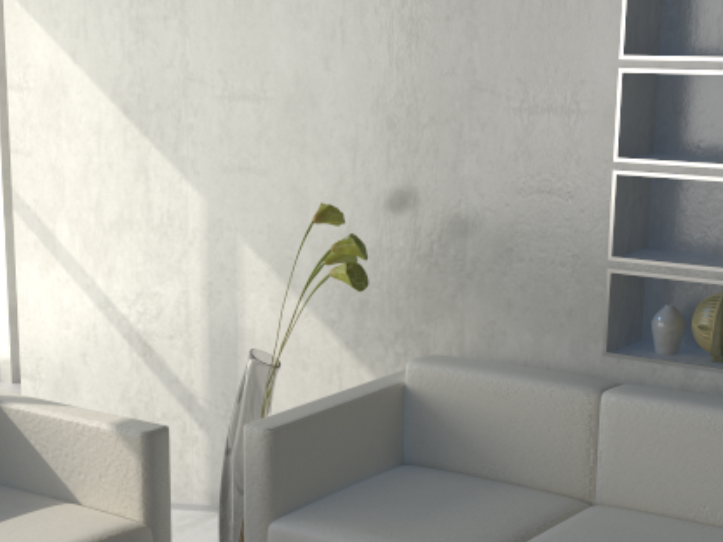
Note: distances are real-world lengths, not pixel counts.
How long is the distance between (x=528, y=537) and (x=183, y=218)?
173cm

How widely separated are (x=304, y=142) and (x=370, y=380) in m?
0.72

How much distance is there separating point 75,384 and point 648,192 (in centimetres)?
210

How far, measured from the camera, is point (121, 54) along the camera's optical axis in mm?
4907

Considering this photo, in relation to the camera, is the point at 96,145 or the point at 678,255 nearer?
the point at 678,255

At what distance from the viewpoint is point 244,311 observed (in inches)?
188

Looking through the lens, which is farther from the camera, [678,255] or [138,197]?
[138,197]

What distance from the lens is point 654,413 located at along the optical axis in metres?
3.79

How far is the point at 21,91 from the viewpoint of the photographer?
5178mm

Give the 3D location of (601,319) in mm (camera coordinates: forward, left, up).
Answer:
(4103, -622, -131)

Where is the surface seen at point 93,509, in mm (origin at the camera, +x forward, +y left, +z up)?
(3771, 666, -591)

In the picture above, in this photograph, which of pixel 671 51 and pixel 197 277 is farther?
pixel 197 277

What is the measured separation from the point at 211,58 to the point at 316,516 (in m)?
1.61

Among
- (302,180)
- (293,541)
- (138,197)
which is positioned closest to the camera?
(293,541)

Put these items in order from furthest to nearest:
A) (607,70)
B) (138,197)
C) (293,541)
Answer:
(138,197)
(607,70)
(293,541)

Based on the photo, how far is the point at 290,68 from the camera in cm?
455

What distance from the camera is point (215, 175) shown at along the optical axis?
476 centimetres

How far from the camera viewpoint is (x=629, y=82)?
13.2ft

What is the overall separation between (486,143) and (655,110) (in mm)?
441

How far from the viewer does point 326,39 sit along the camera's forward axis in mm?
4464

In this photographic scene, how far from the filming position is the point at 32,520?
365 centimetres

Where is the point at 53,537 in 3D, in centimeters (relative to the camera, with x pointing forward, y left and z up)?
(354, 72, -62)

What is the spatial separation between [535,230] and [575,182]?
0.57 ft
